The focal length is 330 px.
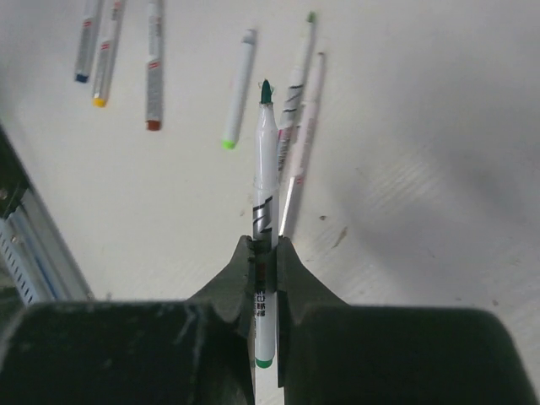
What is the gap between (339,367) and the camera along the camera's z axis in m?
0.031

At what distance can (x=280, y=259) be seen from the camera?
0.113 meters

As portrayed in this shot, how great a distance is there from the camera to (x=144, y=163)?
0.281 metres

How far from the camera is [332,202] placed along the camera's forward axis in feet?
0.672

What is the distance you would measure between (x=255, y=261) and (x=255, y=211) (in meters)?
0.020

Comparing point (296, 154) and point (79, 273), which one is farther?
point (79, 273)

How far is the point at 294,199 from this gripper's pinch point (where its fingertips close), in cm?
6.9

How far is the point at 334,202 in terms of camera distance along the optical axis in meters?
0.204

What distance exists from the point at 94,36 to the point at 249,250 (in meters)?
0.295

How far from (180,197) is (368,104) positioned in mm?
158

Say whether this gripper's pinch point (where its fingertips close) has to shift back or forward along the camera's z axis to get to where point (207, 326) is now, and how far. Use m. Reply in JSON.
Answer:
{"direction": "back", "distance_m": 0.112}

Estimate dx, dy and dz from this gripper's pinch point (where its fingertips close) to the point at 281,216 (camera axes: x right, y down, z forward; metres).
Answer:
(0.008, -0.010, 0.064)

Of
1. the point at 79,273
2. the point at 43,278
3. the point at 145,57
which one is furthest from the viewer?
the point at 43,278

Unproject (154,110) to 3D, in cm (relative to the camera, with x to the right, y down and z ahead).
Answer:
(-9.5, -7.6, 26.6)

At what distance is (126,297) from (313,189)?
0.208 metres

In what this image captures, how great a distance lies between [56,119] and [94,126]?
0.066 m

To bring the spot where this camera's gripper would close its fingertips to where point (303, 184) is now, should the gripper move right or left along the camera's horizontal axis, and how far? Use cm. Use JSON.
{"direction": "right", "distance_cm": 2.2}

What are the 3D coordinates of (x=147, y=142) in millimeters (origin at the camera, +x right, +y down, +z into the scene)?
(-106, -53, 279)

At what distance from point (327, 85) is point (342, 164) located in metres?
0.050

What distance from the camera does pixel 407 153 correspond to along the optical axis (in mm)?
182

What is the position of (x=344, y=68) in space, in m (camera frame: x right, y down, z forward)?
(0.044, -0.082, 0.197)

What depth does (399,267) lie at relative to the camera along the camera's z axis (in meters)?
0.187

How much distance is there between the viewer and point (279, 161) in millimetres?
213

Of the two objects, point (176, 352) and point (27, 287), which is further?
point (27, 287)

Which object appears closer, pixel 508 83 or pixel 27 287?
pixel 508 83

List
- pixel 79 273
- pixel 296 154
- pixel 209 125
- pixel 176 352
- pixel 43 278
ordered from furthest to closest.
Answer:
pixel 43 278 > pixel 79 273 > pixel 209 125 > pixel 296 154 > pixel 176 352

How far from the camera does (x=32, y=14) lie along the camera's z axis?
354 mm
